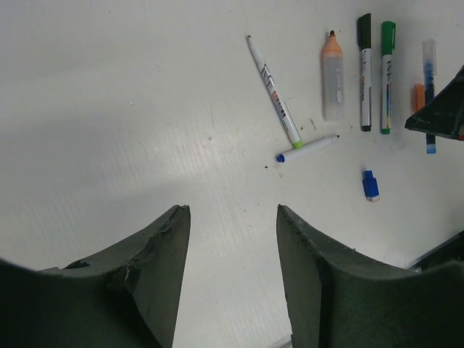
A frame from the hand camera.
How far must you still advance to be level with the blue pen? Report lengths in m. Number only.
0.301
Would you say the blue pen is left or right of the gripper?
right
